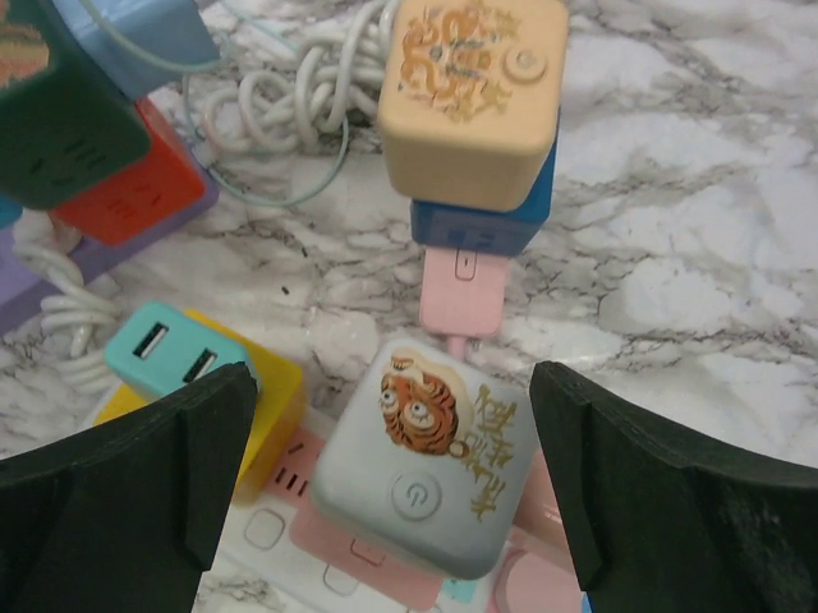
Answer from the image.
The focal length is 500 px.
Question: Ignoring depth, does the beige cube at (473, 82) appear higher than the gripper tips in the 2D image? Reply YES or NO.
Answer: YES.

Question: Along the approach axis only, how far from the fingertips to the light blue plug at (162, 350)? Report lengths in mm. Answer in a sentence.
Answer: Along where the gripper points, the separation between its tips and the light blue plug at (162, 350) is 10mm.

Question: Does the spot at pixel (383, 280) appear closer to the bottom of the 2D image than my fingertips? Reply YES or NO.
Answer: NO.

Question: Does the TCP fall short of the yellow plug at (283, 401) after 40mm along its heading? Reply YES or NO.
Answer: NO

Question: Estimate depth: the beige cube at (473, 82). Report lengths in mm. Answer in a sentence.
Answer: The distance from the camera to the beige cube at (473, 82) is 156mm.

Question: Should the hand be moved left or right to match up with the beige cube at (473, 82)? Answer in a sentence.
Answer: To reach the beige cube at (473, 82), the hand has to go right.

